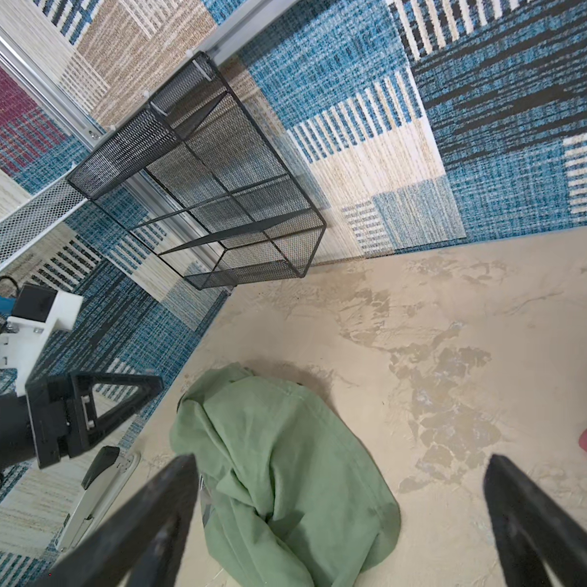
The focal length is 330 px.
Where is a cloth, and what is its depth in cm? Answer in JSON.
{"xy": [304, 522], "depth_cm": 35.9}
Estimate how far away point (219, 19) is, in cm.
43.2
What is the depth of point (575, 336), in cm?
34.7
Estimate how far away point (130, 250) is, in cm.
74.0
